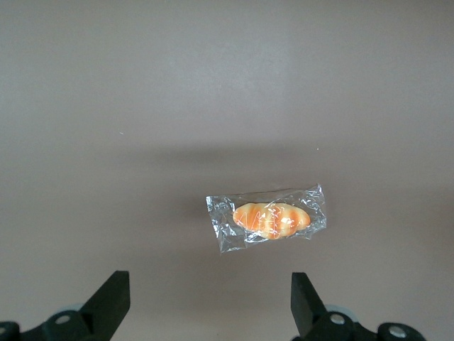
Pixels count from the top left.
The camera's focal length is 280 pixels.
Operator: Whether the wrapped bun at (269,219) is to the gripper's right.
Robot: yes
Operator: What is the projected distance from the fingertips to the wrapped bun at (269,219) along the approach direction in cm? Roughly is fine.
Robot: approximately 29 cm
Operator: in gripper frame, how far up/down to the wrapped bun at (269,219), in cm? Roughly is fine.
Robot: down by 7 cm
